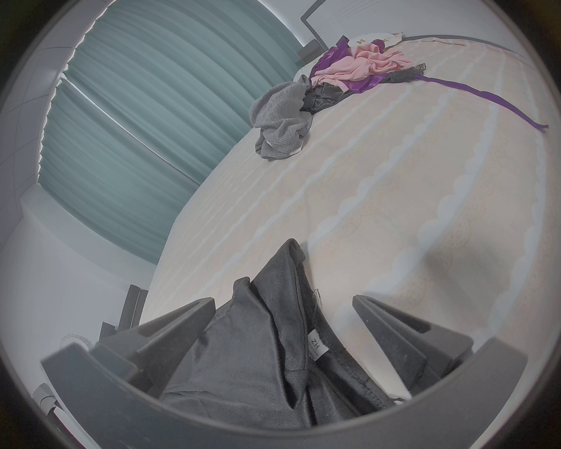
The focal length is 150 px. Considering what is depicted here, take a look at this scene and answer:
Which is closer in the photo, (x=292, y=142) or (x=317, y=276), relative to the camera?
(x=317, y=276)

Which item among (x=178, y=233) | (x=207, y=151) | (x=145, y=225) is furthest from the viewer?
(x=145, y=225)

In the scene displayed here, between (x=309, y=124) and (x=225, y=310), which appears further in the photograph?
(x=309, y=124)

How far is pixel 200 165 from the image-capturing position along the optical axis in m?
1.375

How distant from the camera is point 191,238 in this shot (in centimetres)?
48.5

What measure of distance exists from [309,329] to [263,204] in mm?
201

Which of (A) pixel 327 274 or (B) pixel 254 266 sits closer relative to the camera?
(A) pixel 327 274

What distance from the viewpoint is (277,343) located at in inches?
4.01

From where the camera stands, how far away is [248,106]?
1145mm

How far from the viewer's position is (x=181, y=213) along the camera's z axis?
122.2 cm

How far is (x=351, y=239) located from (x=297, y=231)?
2.50 inches

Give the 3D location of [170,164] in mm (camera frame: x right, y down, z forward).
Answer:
(-1112, -609, 1268)

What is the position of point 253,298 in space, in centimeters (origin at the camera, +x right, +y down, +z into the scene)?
(-2.6, 7.3, 14.0)

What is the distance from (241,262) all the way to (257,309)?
3.79 inches

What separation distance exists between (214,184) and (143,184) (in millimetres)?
1342

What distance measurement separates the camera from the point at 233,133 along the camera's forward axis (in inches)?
50.14

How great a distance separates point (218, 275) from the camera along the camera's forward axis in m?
0.241

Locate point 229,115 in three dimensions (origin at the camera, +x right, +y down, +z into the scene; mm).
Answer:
(-465, -998, 1153)

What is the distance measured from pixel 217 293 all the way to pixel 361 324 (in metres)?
0.207

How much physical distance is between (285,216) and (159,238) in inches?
91.33

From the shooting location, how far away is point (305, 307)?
0.363ft

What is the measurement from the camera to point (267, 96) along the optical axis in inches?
11.72

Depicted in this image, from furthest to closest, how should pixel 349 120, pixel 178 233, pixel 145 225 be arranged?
pixel 145 225, pixel 178 233, pixel 349 120
